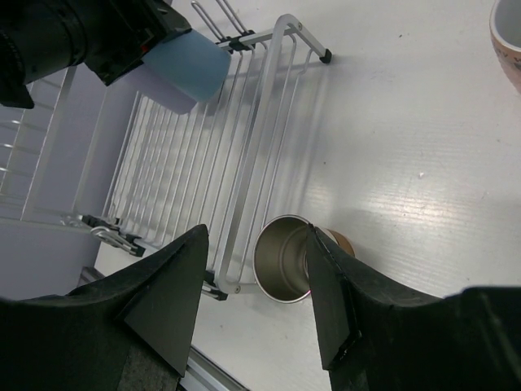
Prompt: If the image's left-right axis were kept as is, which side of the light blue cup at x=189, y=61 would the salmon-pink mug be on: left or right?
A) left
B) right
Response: B

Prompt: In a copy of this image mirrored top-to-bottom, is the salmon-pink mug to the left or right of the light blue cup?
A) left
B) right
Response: B

